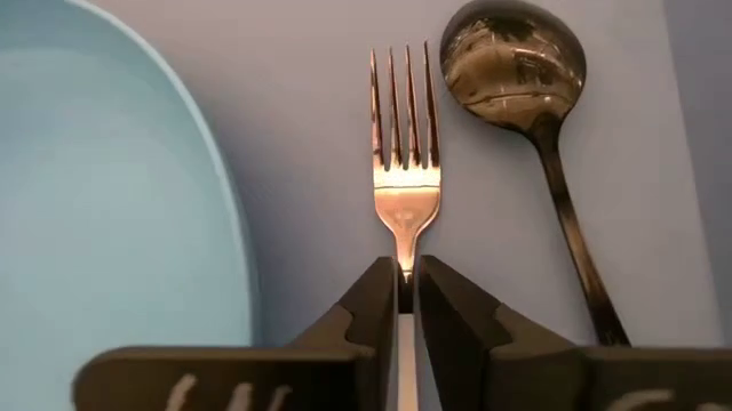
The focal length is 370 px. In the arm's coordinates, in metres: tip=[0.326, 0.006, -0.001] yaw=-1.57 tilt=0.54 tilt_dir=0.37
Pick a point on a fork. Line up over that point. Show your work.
Fork: pixel (407, 203)
Going straight down, the gripper lands at: (405, 269)
Gap right in the image ≈ 0.001 m
Gap up in the image ≈ 0.020 m
Image right, in the arm's axes = (cos(yaw), sin(yaw)) = (cos(-1.57), sin(-1.57)) = (0.001, -1.000)
Image up, in the arm's axes = (-sin(yaw), cos(yaw)) = (1.000, 0.001)
Move = gap right * image right + gap up * image up = 0.001 * (0.001, -1.000) + 0.020 * (1.000, 0.001) = (0.020, -0.001) m
Goal = tip + move = (0.326, 0.006) + (0.020, -0.001) = (0.346, 0.005) m
Length of the move = sqrt(0.020^2 + (-0.001)^2) = 0.02002 m
Lined up to begin with (within 0.02 m)? 0.02002 >= 0.02, so no
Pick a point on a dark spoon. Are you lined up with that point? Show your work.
Dark spoon: pixel (515, 57)
Going straight down, the gripper lands at: (405, 269)
Gap right in the image ≈ 0.034 m
Gap up in the image ≈ 0.062 m
Image right, in the arm's axes = (cos(yaw), sin(yaw)) = (cos(-1.57), sin(-1.57)) = (0.001, -1.000)
Image up, in the arm's axes = (-sin(yaw), cos(yaw)) = (1.000, 0.001)
Move = gap right * image right + gap up * image up = 0.034 * (0.001, -1.000) + 0.062 * (1.000, 0.001) = (0.062, -0.034) m
Goal = tip + move = (0.326, 0.006) + (0.062, -0.034) = (0.388, -0.028) m
Length of the move = sqrt(0.062^2 + (-0.034)^2) = 0.071 m
Lined up (within 0.02 m)? 0.071 >= 0.02, so no
